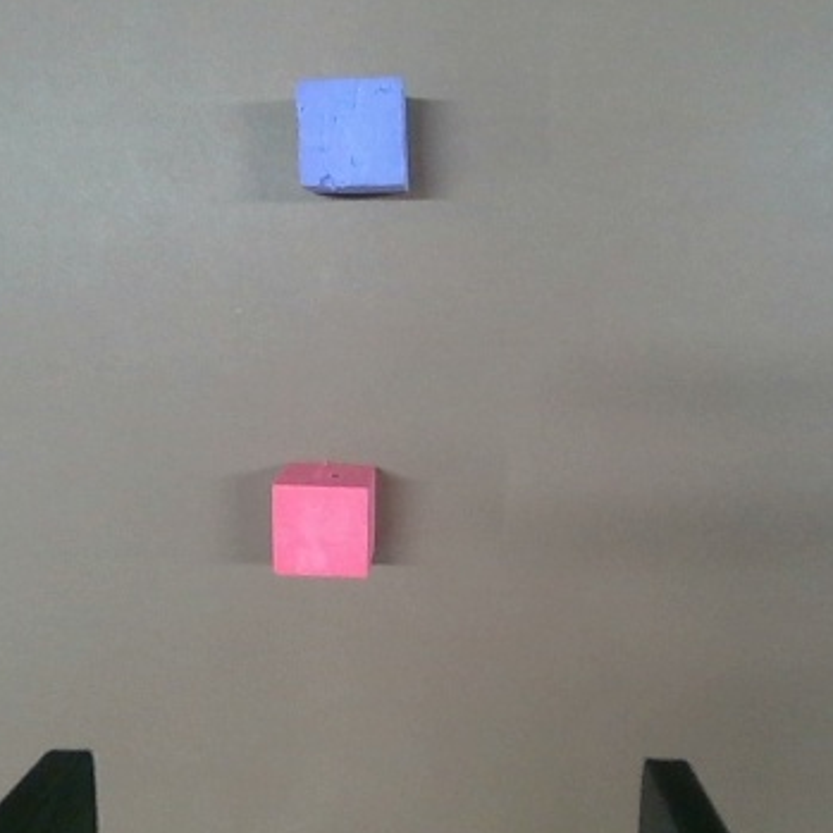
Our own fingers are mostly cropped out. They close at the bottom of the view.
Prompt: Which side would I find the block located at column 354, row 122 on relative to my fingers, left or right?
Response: left

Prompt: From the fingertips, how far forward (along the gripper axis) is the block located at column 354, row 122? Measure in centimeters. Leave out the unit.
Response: 38.2

